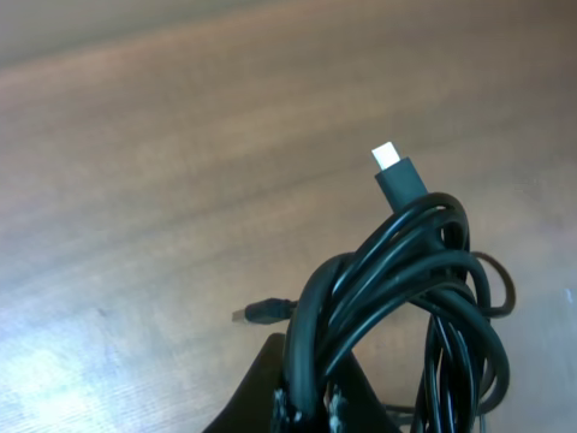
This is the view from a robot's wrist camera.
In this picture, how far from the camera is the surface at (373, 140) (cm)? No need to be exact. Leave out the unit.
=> 36
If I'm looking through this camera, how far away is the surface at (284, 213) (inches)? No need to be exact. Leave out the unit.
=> 13
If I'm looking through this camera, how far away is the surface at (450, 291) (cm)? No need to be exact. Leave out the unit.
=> 10
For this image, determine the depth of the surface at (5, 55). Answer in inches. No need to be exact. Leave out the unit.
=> 16
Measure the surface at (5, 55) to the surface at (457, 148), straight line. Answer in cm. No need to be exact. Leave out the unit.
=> 46
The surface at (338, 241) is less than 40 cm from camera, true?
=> Yep
